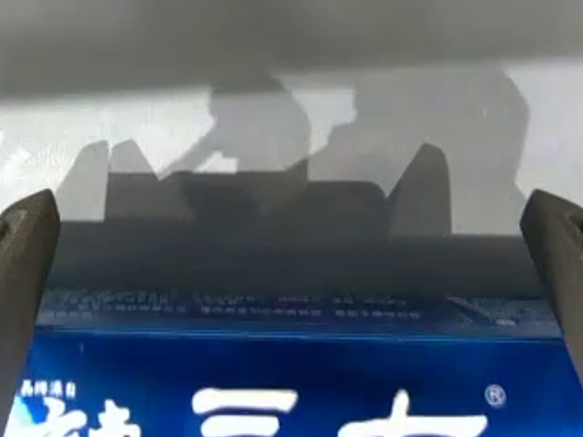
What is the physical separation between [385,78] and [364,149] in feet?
0.066

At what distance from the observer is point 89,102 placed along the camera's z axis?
16.6 cm

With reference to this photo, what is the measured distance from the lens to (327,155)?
0.168m

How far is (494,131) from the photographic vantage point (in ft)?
0.554

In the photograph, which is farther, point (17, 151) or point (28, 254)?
point (17, 151)

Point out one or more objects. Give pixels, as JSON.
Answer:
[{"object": "box", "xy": [286, 430]}]

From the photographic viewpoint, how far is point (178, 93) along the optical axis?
16.7cm

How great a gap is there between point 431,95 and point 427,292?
0.055 m

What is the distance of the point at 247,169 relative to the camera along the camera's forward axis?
0.553 feet

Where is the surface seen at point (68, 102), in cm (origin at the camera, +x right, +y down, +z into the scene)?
(-6.2, -3.3, 16.6)

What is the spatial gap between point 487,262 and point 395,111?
50mm

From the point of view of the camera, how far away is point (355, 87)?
0.552ft

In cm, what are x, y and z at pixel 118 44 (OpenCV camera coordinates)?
(-4.8, -4.9, 16.7)

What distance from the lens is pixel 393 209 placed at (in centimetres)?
17.1

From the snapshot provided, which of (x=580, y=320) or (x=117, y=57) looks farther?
(x=117, y=57)

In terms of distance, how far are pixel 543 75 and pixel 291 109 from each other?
69 mm

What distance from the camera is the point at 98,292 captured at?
0.537 feet
